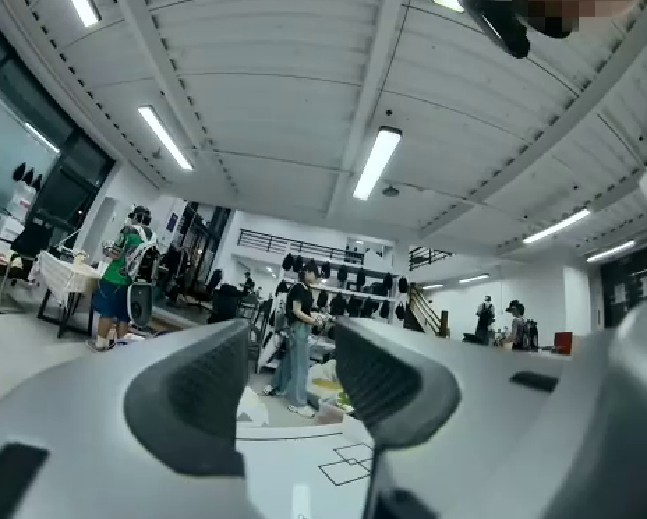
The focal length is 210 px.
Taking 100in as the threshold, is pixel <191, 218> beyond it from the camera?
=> yes
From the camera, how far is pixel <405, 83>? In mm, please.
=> 1301mm
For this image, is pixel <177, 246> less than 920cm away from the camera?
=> yes
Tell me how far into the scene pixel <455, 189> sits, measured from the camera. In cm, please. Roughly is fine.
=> 257cm
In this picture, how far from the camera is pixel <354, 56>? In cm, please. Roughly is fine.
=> 114cm
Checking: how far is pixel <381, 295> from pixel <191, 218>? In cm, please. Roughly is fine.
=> 452cm
